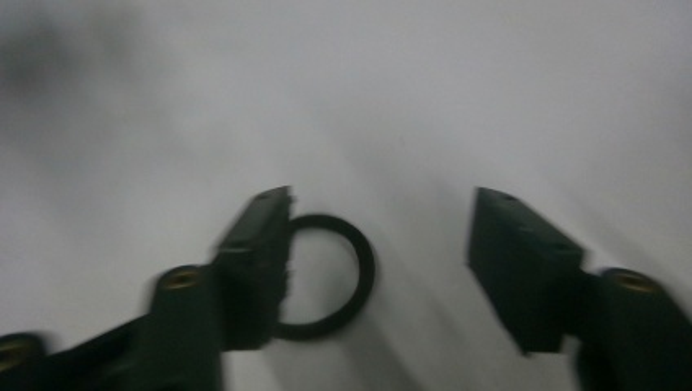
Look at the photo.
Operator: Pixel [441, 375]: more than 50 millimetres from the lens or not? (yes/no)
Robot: yes
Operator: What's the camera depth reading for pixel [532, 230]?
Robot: Maybe 76 millimetres.
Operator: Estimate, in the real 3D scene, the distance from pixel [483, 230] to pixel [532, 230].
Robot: Estimated: 18 millimetres.
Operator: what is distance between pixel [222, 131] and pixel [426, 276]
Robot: The distance is about 113 millimetres.
